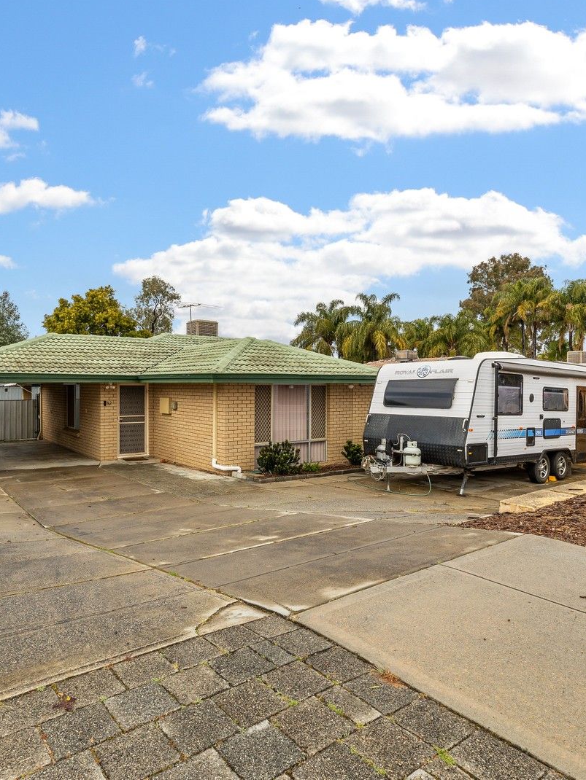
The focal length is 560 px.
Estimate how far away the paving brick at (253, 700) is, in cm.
302.3
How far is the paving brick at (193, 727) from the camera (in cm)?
281.8
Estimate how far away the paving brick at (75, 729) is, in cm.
278.9
